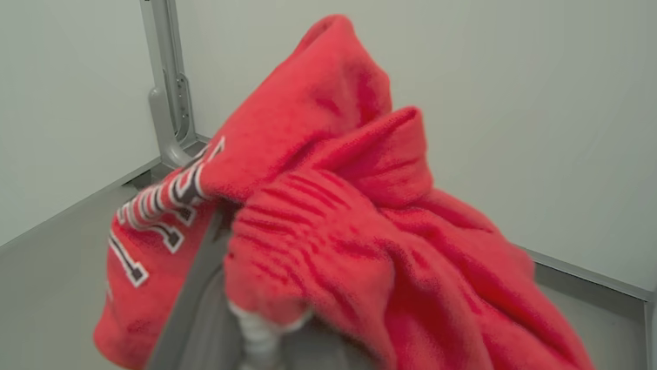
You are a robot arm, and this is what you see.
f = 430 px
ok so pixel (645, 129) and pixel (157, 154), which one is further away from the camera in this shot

Pixel (157, 154)

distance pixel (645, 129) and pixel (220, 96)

74.8 cm

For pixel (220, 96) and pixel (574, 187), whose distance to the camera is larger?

Pixel (220, 96)

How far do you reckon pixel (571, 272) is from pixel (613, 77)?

32.6 cm

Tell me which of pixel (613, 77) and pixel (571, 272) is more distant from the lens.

Pixel (571, 272)

